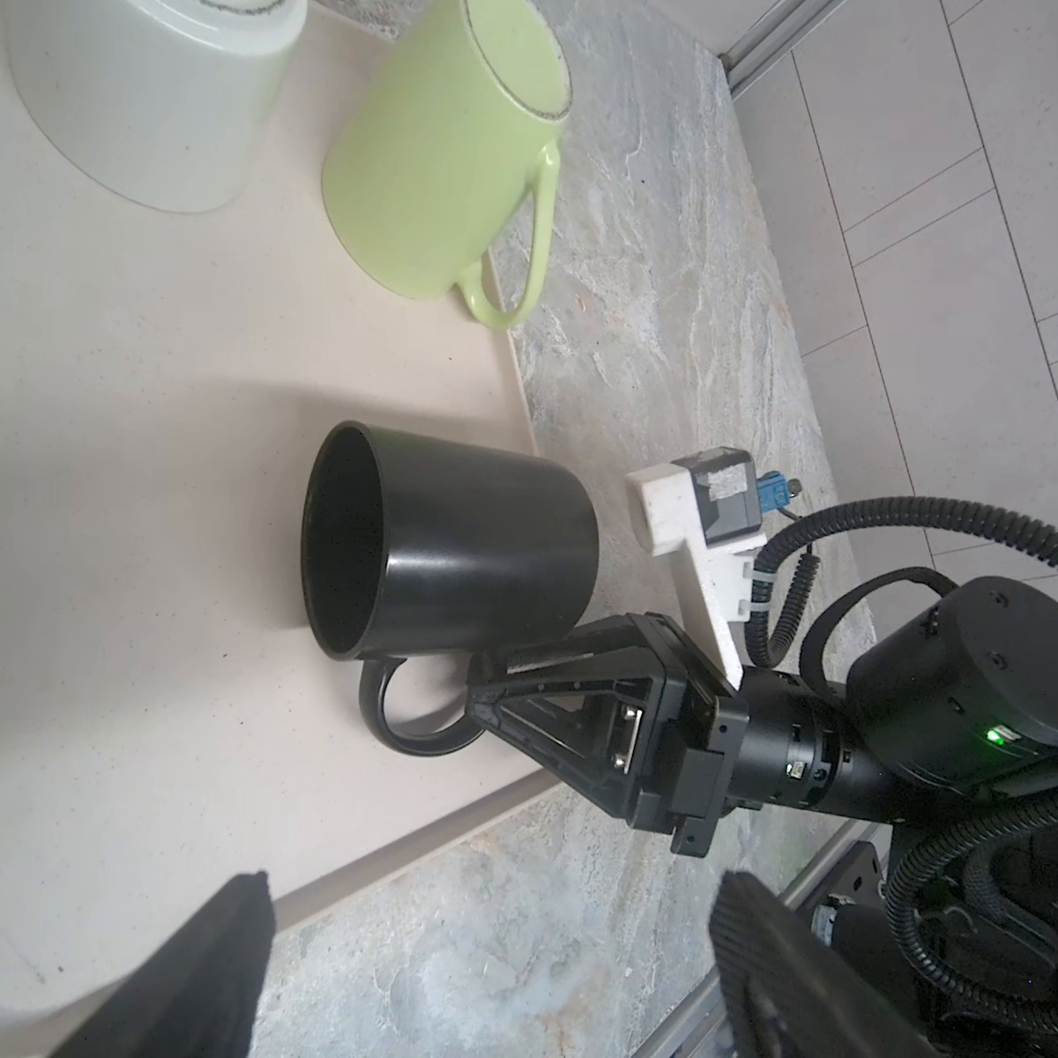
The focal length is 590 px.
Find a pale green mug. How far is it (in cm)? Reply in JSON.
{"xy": [443, 152], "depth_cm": 24.2}
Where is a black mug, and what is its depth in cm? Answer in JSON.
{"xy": [448, 538], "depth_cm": 20.1}
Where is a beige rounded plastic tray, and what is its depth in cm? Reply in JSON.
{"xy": [90, 368], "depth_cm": 21.4}
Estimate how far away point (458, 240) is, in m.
0.279
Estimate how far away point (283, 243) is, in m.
0.272
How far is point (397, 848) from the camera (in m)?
0.246
